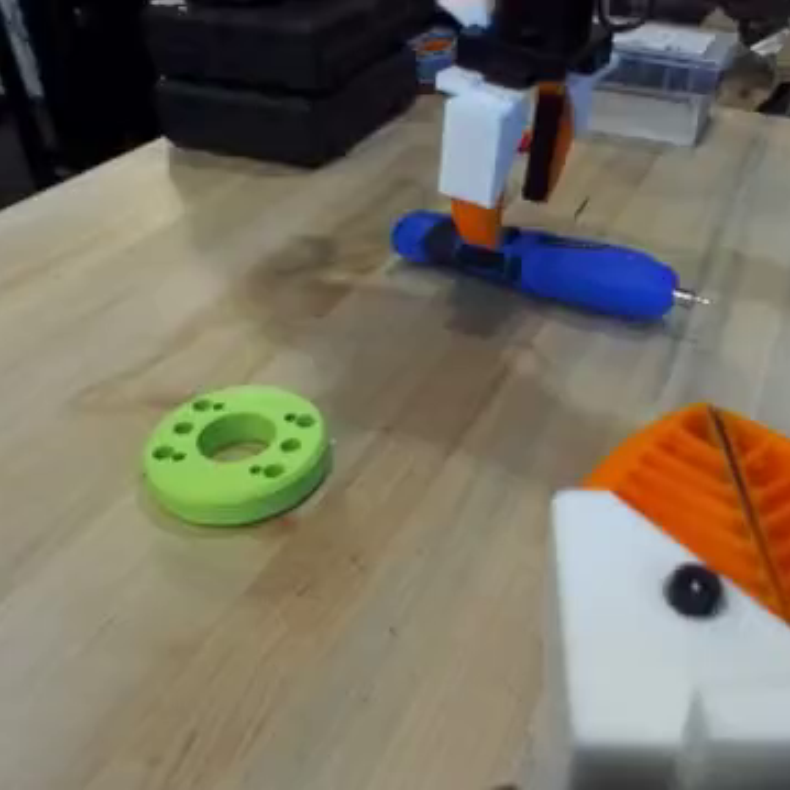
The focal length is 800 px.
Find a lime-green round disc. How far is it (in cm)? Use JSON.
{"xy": [236, 447], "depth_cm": 42.0}
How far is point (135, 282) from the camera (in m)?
0.556
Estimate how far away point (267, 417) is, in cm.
41.5
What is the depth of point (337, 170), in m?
0.730
